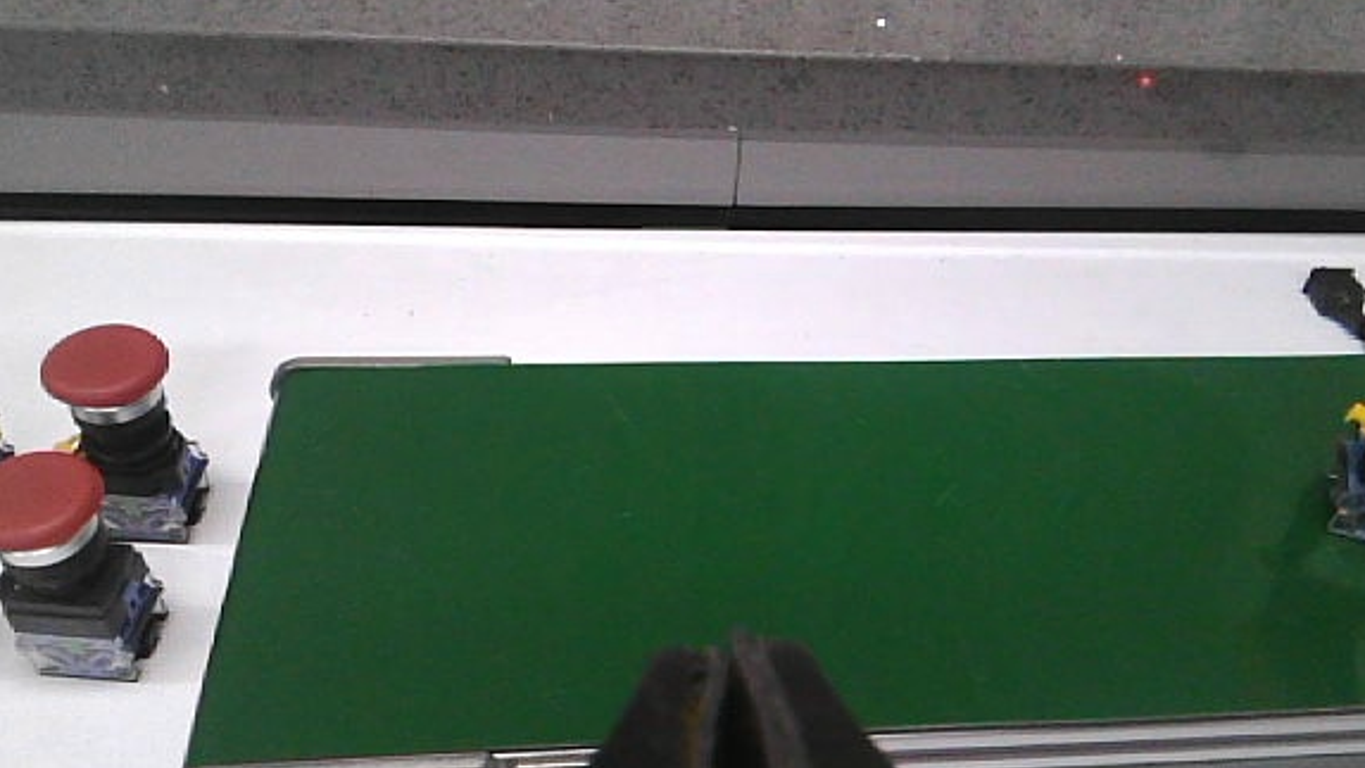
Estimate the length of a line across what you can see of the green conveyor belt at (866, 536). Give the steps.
True size ≈ 33.7 cm
Edges: (236, 567), (1326, 514)
Apparent size = √((1326 - 236)² + (567 - 514)²) = 1091 px
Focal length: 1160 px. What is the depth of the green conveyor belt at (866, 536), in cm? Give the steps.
Distance from the camera = focal length × true size / apparent size = 1160 × 33.7 / 1091 = 35.8 cm
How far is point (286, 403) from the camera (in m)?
0.38
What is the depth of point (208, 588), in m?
0.41
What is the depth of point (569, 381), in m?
0.40
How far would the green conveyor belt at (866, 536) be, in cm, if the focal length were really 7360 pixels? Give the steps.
Distance from the camera = focal length × true size / apparent size = 7360 × 33.7 / 1091 = 227.3 cm
